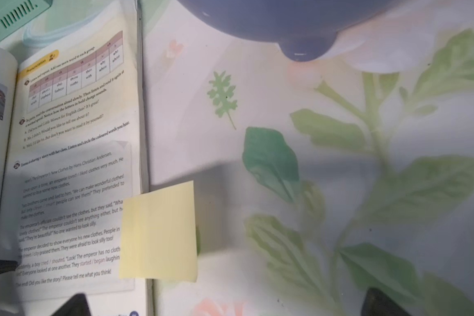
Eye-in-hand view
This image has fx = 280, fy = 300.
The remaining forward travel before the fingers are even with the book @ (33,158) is 17.3 cm.
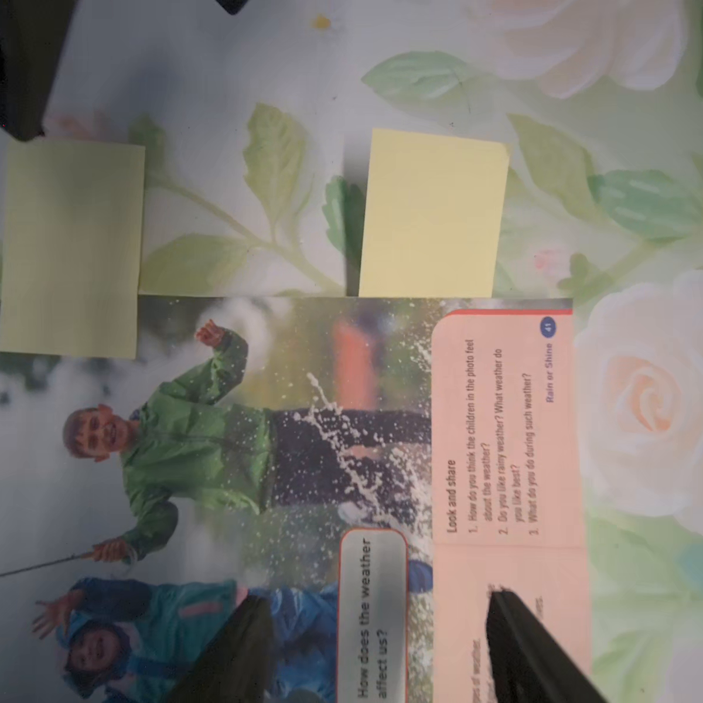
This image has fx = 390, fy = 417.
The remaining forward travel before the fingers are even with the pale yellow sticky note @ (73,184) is 12.1 cm.
